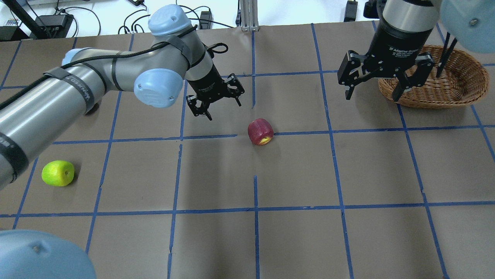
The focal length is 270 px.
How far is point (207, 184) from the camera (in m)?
0.827
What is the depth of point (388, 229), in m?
0.745
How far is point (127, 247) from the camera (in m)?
0.763
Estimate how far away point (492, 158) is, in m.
0.807
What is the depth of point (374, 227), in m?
0.747
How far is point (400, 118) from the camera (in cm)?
87.7
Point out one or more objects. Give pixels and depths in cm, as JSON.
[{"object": "black power adapter", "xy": [351, 10], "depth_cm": 115.5}, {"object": "aluminium frame post", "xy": [249, 8], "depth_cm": 97.1}]
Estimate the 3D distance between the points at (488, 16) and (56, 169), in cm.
97.2
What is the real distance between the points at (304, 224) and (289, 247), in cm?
7.7
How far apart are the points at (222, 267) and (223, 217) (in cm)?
13.0
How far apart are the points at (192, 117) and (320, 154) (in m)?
0.439
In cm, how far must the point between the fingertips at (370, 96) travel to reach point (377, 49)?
13.6
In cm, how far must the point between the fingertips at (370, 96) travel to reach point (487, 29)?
30.7
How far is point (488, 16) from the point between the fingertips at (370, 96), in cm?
31.7
